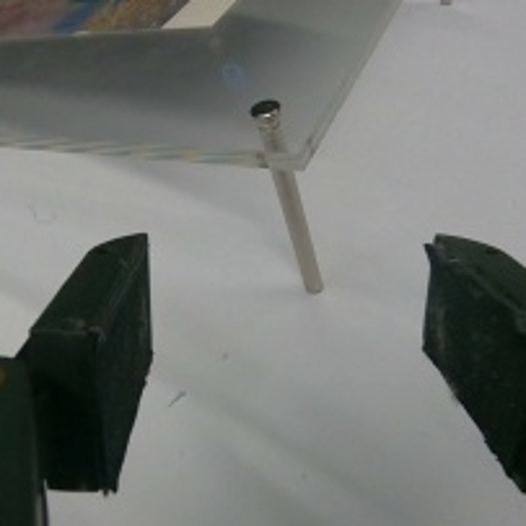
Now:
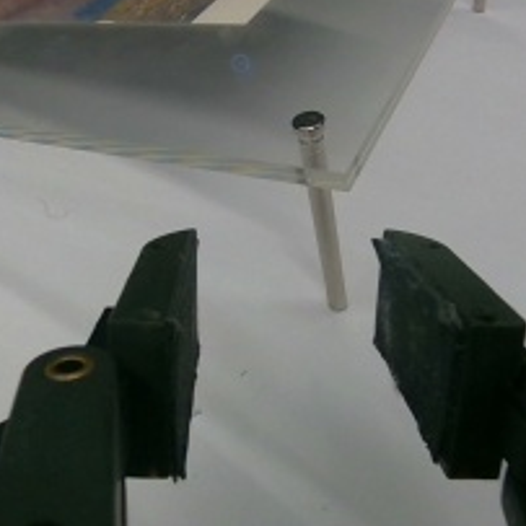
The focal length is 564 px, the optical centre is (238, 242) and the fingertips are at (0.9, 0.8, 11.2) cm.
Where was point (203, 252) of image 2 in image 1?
[170, 251]
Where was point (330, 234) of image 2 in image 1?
[298, 216]
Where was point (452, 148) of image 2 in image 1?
[420, 135]
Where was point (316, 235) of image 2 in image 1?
[285, 219]
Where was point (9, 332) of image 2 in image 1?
[2, 332]
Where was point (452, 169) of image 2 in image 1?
[420, 155]
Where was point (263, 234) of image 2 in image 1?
[239, 225]
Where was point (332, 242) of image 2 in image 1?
[302, 224]
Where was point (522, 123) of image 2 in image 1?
[488, 108]
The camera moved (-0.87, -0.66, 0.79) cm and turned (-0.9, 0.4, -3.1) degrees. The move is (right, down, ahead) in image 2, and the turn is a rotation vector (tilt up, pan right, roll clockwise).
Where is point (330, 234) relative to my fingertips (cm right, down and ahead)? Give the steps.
Same point in image 1: (298, 216)
Lens distortion: small
Corrected for the turn = (298, 216) rotated by (0.9, -0.4, 3.1) degrees = (296, 210)
Disparity in x = 296 − 330 = -34 px
Pixels from centre = 296 − 238 = 58 px
Depth = (focal length × move right − pixels from centre × move ahead) ÷ disparity = (564 × (-0.87) − 58 × 0.79) ÷ (-34) = (-490.68 − 45.82) ÷ (-34) = -536.5 ÷ (-34) = 15.8 cm
Right of the camera = (x − centre x) × depth ÷ focal length = (330 − 238) × 15.8 ÷ 564 = 2.6 cm
Down from the camera = (y − centre y) × depth ÷ focal length = (234 − 242) × 15.8 ÷ 564 = -0.2 cm
From the fingertips = (right, down, depth) − fingertips = (2.6, -0.2, 15.8) − (0.9, 0.8, 11.2) = (1.7, -1.0, 4.6) cm
Is that point where the fingertips would close? no
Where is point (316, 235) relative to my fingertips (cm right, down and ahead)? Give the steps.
Same point in image 1: (285, 219)
Lens distortion: small
Corrected for the turn = (285, 219) rotated by (0.9, -0.4, 3.1) degrees = (282, 213)
Disparity in x = 282 − 316 = -34 px
Pixels from centre = 282 − 238 = 44 px
Depth = (focal length × move right − pixels from centre × move ahead) ÷ disparity = (564 × (-0.87) − 44 × 0.79) ÷ (-34) = (-490.68 − 34.76) ÷ (-34) = -525.44 ÷ (-34) = 15.5 cm
Right of the camera = (x − centre x) × depth ÷ focal length = (316 − 238) × 15.5 ÷ 564 = 2.1 cm
Down from the camera = (y − centre y) × depth ÷ focal length = (235 − 242) × 15.5 ÷ 564 = -0.2 cm
From the fingertips = (right, down, depth) − fingertips = (2.1, -0.2, 15.5) − (0.9, 0.8, 11.2) = (1.2, -1.0, 4.3) cm
Is that point where the fingertips would close? no
